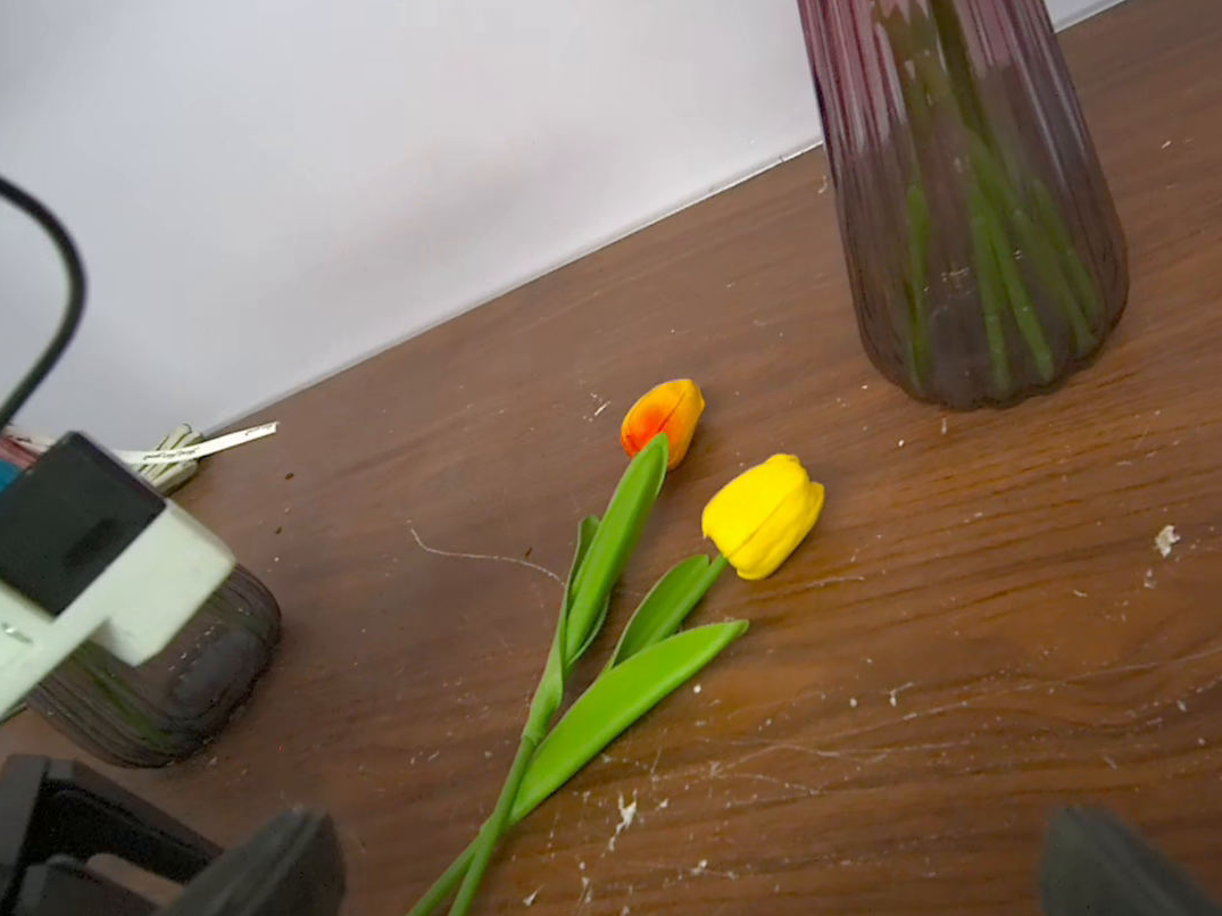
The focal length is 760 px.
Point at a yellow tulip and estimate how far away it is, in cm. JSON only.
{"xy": [762, 514], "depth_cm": 28.0}
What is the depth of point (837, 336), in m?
0.38
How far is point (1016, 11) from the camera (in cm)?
23.1
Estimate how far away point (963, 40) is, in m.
0.23
